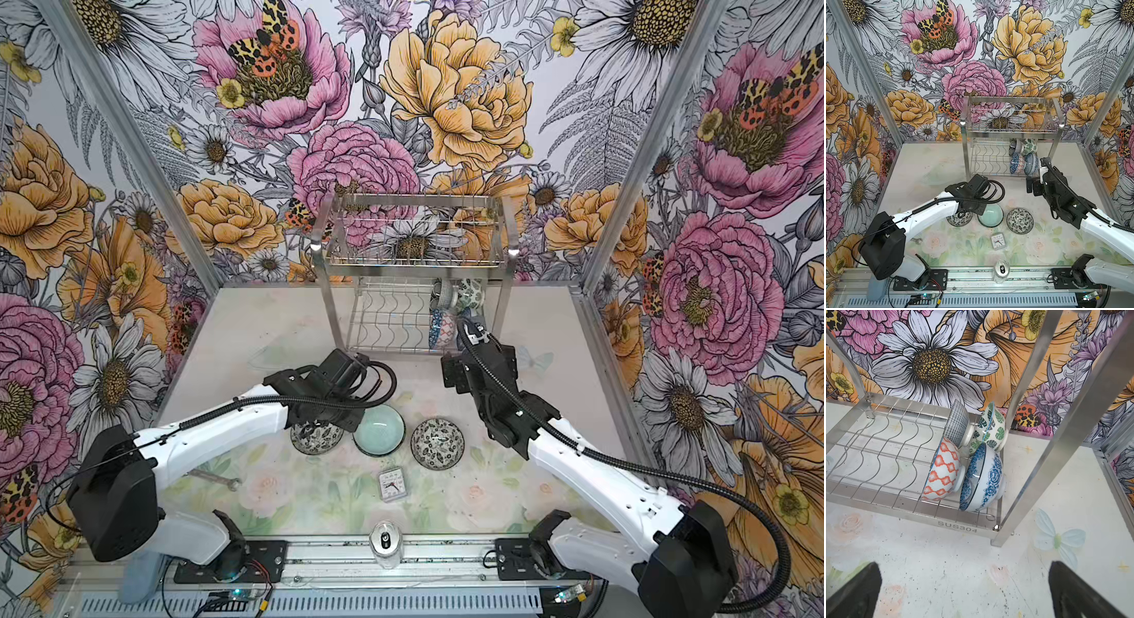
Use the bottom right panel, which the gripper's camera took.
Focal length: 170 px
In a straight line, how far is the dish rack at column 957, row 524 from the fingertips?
18.7 cm away.

